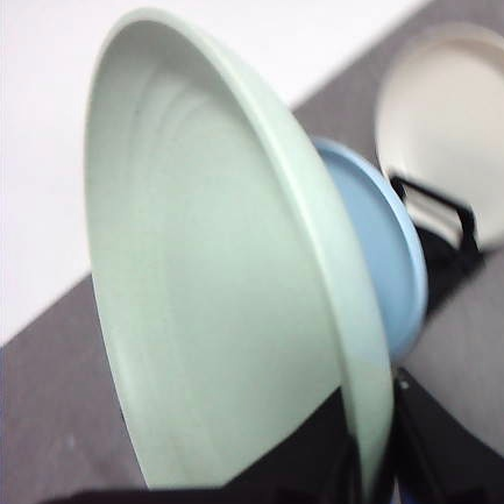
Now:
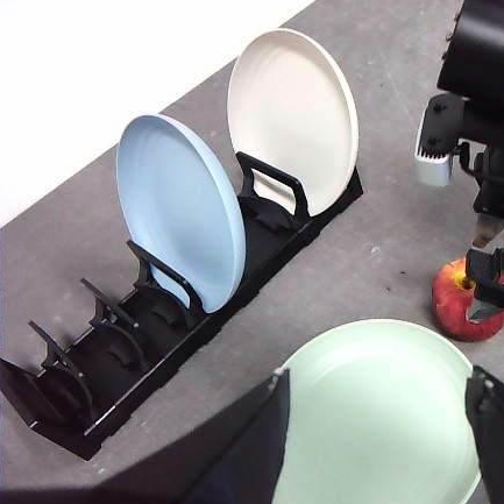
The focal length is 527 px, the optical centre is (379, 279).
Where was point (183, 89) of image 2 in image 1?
[305, 87]
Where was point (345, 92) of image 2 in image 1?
out of view
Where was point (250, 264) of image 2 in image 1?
hidden
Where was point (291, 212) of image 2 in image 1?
[453, 241]
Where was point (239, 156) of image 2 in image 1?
[394, 176]
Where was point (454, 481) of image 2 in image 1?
out of view
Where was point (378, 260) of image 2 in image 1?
out of view
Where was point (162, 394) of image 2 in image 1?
hidden
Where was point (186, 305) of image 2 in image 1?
hidden
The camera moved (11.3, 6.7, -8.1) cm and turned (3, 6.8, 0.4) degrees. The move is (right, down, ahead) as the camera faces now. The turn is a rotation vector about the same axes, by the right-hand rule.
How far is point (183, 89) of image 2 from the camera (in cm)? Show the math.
Match in image 1: (305, 87)
Lens distortion: small
With the camera's turn undone = (305, 87) rotated by (-3, -6.8, -0.4) degrees = (240, 114)
Parallax in x = 240 − 183 = 57 px
Pixels from centre = 240 − 379 = -139 px
Depth = (focal length × move right − pixels from centre × move ahead) ÷ parallax = (527 × 11.3 − (-139) × (-8.1)) ÷ 57 = (5955.1 − 1125.9) ÷ 57 = 4829.2 ÷ 57 = 84.7 cm
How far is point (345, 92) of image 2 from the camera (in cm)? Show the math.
Match in image 1: out of view, so can't triangulate
Depth ≈ 52.8 cm
